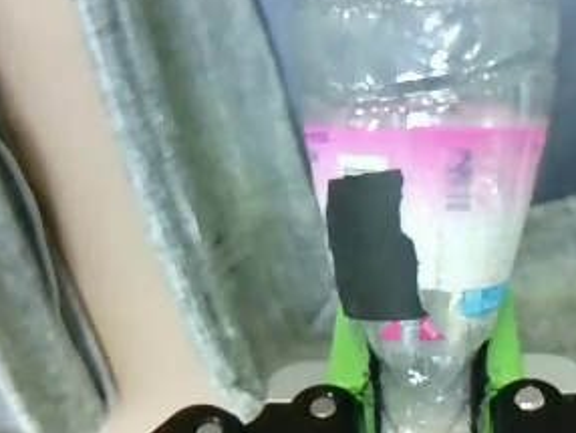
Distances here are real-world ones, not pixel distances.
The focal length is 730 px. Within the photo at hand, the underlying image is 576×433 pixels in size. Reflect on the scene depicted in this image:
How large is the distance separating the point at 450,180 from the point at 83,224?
0.823 ft

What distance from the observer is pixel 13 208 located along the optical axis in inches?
12.12

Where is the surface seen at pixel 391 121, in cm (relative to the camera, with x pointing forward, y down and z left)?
(10.6, -1.4, -1.5)

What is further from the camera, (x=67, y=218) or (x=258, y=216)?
(x=67, y=218)

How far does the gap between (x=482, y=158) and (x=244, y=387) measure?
0.170 m

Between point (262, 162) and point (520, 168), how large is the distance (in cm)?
19.2

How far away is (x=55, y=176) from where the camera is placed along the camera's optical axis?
12.68 inches

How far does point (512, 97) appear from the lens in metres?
0.105

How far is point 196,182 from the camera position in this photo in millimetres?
277

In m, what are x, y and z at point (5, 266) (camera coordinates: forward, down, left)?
(0.295, 0.023, 0.119)

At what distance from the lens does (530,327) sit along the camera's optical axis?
267 millimetres

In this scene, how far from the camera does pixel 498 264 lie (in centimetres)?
11.4

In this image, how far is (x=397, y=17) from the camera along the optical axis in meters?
0.103

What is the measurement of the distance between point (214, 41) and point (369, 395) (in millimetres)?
193

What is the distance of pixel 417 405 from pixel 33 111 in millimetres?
246

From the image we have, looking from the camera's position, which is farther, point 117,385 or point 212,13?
point 117,385

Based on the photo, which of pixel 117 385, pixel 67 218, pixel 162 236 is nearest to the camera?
pixel 162 236

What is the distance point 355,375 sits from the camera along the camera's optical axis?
0.118m

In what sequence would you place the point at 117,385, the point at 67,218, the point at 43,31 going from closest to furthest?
1. the point at 43,31
2. the point at 67,218
3. the point at 117,385

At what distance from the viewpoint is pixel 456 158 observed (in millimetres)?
105

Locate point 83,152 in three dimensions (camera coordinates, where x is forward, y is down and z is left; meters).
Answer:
(0.316, -0.027, 0.090)

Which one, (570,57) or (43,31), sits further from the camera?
(43,31)

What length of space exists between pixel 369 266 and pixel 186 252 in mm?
142
